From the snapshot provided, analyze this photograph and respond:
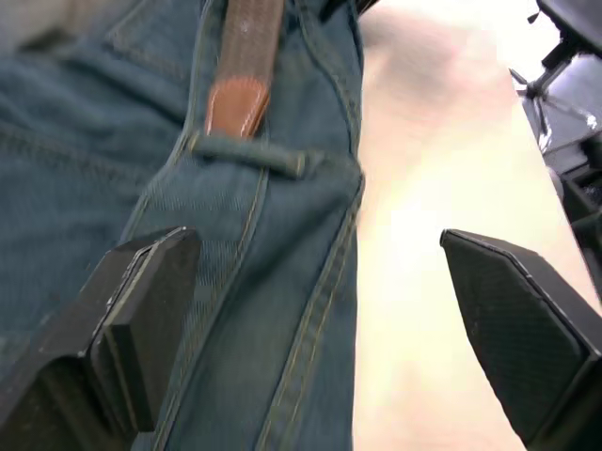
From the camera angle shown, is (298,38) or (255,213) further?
(298,38)

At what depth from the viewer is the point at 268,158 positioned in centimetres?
15.5

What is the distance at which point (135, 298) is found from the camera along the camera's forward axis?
61 mm

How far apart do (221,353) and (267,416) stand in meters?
0.03

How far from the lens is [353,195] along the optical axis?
19.0 cm

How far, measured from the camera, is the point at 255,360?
149mm

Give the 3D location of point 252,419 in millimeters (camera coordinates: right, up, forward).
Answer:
(-19, -75, 142)

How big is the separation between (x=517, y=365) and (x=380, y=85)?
10.42 inches

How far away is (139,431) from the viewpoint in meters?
0.07

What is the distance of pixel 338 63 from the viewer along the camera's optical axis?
24.6 cm

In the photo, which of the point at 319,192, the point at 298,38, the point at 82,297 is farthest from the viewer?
the point at 298,38

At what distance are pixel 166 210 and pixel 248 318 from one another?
5.2 cm

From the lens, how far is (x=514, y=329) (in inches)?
2.76

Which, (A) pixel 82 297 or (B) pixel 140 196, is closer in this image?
(A) pixel 82 297

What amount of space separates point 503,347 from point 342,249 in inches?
4.51

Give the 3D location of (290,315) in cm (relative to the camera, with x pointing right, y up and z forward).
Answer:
(-0.5, -3.9, 16.1)

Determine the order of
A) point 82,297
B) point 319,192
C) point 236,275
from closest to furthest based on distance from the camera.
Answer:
point 82,297 → point 236,275 → point 319,192

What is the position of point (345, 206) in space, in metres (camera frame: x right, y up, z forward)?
(0.022, 0.009, 0.184)

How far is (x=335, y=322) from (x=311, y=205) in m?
0.06

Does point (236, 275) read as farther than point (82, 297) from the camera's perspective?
Yes

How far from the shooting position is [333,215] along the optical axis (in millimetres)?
181

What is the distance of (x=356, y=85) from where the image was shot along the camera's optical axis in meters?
0.25

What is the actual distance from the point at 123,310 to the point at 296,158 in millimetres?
116
